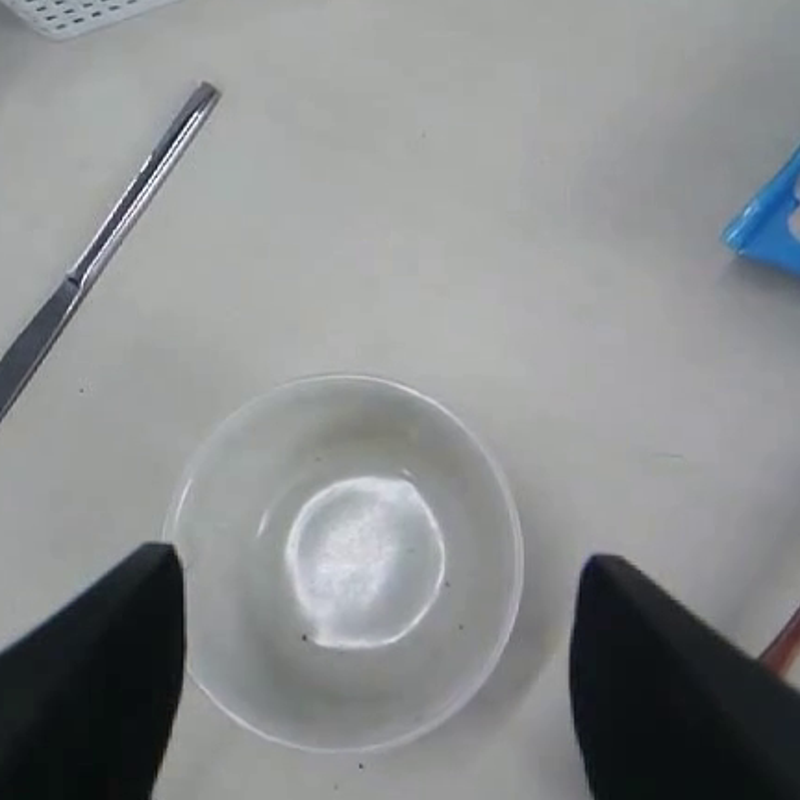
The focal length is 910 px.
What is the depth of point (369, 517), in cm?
35.7
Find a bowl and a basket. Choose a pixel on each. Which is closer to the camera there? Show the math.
Bowl: pixel (345, 523), depth: about 35.8 cm
Basket: pixel (45, 10), depth: about 46.2 cm
Comparison: 35.8 < 46.2
Answer: bowl
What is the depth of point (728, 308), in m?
0.353
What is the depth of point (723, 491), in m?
0.337
